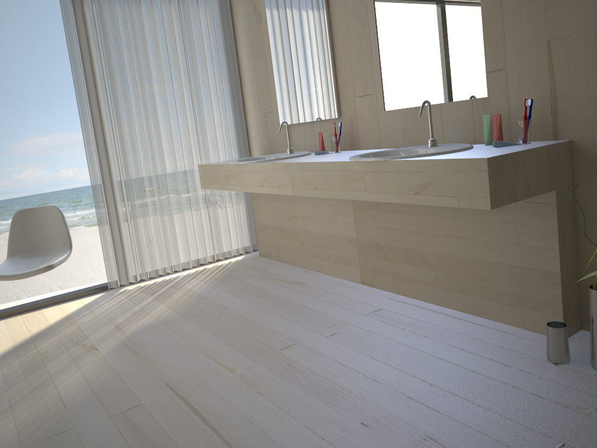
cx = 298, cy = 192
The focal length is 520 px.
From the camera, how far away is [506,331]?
7.11 feet

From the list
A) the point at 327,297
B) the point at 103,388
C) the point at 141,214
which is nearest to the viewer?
the point at 103,388

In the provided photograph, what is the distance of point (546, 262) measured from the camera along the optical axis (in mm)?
2032

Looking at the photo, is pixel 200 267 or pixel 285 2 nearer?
pixel 285 2

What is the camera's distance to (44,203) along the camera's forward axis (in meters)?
12.5

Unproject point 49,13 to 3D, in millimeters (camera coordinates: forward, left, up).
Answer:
(12331, 5955, 4296)

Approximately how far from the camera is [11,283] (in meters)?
12.3

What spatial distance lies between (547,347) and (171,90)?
284cm

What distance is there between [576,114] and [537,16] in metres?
0.42

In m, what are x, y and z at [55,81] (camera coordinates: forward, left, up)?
(12.49, 5.88, 2.70)

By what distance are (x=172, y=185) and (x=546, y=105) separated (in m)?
2.53

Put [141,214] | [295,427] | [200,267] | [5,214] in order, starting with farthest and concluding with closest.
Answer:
[5,214]
[200,267]
[141,214]
[295,427]

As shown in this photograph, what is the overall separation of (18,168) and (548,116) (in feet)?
41.8

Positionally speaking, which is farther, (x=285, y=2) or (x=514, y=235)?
(x=285, y=2)

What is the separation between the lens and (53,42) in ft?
40.7

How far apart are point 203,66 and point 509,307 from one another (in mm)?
2652

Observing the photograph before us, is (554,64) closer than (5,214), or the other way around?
(554,64)

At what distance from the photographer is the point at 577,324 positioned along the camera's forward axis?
208 cm

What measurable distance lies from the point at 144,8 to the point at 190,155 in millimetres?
1055

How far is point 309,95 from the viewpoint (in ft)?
10.9

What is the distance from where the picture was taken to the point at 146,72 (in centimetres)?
358

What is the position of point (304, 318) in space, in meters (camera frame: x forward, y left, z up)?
(2.60, -0.03, -0.63)

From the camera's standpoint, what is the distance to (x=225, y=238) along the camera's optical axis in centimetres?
395
